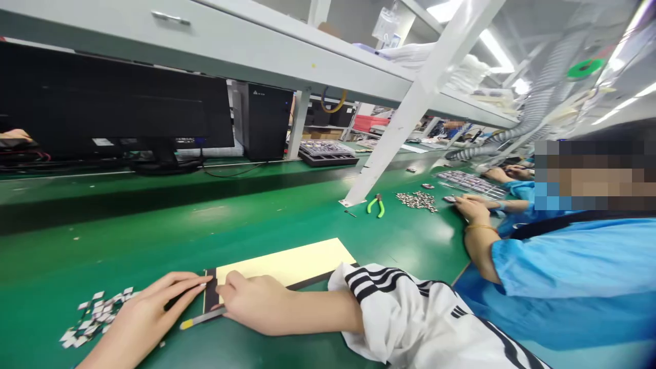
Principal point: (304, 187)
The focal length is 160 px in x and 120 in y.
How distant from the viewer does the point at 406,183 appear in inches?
27.79

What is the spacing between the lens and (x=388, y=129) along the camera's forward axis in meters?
0.352

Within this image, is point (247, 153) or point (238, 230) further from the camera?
point (247, 153)

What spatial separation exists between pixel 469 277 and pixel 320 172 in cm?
63.7

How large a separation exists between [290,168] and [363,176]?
34.8 cm

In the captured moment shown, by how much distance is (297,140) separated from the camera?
0.686 metres

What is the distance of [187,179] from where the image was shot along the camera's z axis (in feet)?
1.712

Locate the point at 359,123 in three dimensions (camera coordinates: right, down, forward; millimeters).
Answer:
(718, -1123, 2092)

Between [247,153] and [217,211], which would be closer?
[217,211]

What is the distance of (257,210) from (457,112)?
663 mm

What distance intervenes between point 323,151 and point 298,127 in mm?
215

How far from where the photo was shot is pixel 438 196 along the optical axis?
2.118 ft

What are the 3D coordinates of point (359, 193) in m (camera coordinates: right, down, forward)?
(0.164, 0.024, 0.478)

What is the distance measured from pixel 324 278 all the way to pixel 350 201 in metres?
0.288

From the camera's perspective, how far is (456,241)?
1.391 ft

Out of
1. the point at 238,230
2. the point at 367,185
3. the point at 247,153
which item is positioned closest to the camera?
the point at 238,230

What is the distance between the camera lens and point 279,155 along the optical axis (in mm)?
706

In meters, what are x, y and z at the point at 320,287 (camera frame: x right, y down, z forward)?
(0.027, 0.227, 0.272)

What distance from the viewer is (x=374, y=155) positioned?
0.394m

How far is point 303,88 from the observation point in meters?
0.537

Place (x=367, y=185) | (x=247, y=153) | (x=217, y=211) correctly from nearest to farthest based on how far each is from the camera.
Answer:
(x=217, y=211), (x=367, y=185), (x=247, y=153)

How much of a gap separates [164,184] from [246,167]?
25.9cm
